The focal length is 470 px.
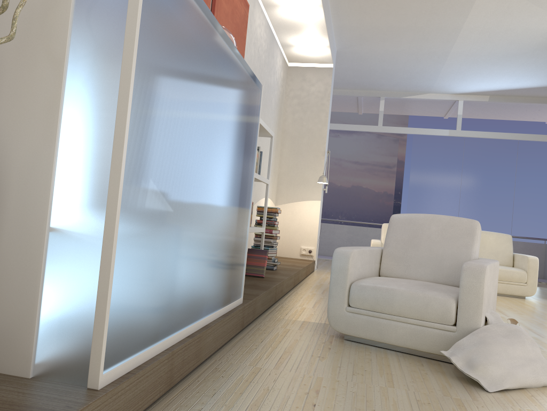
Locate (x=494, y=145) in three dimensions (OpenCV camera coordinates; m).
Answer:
(4.37, -1.18, 9.36)

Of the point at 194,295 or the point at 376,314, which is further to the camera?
the point at 376,314

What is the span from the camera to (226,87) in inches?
90.7

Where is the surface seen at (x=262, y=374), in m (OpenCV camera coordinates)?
(-0.05, 0.77, 2.16)

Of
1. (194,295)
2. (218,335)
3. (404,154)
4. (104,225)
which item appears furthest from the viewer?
(404,154)

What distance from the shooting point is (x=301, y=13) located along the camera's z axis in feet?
18.9

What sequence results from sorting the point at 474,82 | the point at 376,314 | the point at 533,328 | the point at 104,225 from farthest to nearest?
the point at 474,82 → the point at 533,328 → the point at 376,314 → the point at 104,225

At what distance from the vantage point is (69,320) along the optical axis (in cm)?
141

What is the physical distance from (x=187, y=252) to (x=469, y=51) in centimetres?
679

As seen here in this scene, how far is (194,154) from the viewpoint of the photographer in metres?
1.96

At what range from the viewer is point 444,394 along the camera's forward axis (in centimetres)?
213

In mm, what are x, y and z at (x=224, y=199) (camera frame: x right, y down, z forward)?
(-252, -29, 2438)

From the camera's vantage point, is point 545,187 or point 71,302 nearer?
point 71,302

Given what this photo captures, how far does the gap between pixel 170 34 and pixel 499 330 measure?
2220 millimetres

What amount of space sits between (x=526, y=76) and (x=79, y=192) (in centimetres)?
858

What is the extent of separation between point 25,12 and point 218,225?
124cm

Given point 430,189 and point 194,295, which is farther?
point 430,189

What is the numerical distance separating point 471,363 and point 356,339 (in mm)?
768

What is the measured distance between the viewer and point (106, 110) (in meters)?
1.42

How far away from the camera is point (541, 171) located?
9178 mm

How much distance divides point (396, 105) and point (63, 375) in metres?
9.98

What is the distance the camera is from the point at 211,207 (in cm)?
224

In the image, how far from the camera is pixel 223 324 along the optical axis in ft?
8.20
